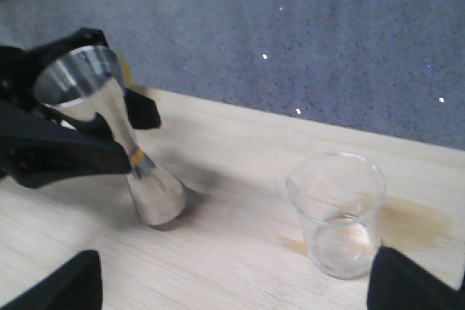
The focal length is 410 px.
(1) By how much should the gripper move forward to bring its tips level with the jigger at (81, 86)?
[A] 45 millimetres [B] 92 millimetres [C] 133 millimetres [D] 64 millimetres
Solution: [C] 133 millimetres
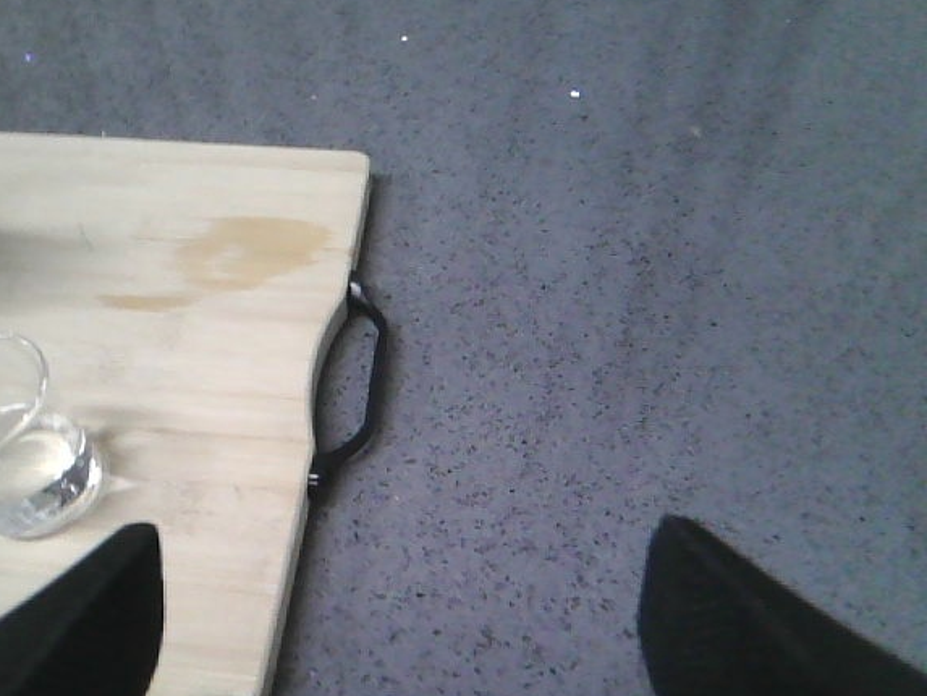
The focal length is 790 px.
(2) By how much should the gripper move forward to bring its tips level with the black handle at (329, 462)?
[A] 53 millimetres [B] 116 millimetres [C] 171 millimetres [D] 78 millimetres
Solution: [C] 171 millimetres
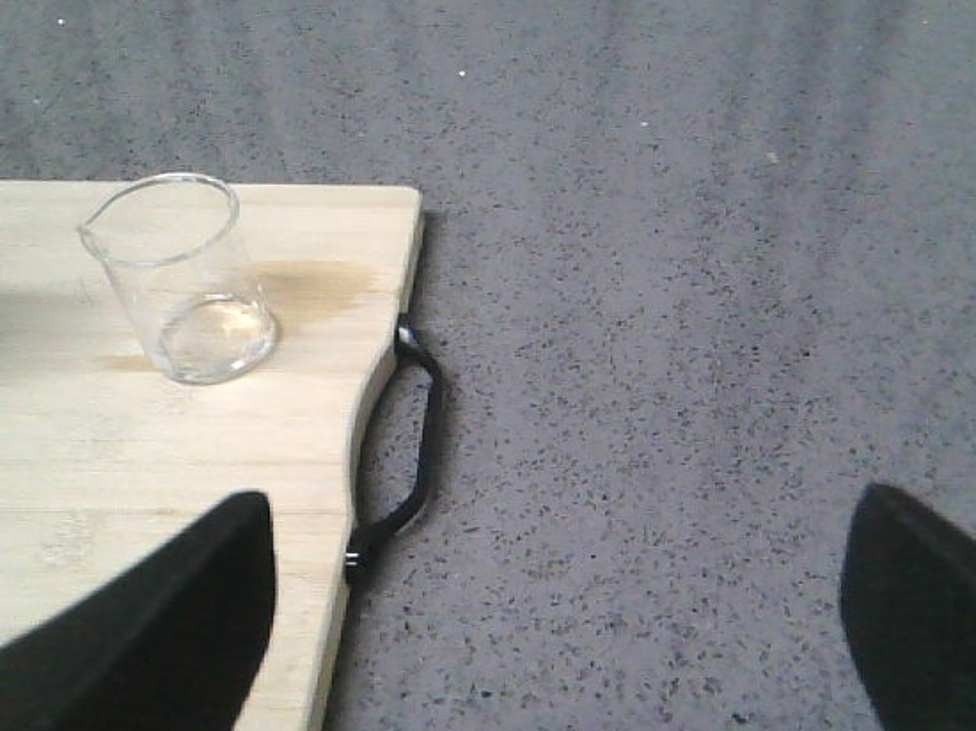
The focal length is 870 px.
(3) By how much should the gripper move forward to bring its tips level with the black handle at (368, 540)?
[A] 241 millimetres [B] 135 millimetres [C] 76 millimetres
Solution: [B] 135 millimetres
